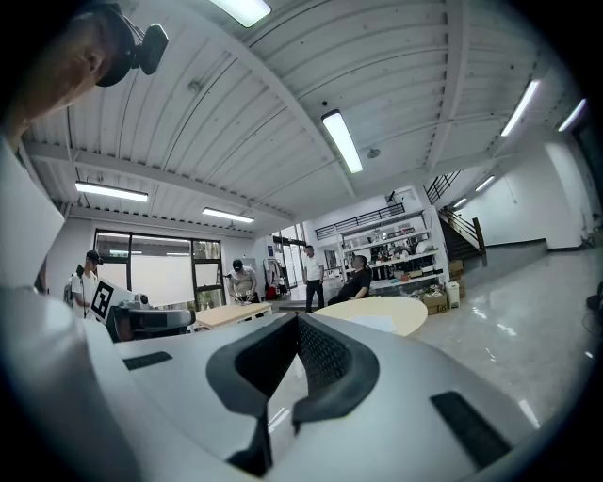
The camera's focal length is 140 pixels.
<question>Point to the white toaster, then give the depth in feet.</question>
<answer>no white toaster in this image</answer>
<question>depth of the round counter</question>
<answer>2.6 ft</answer>
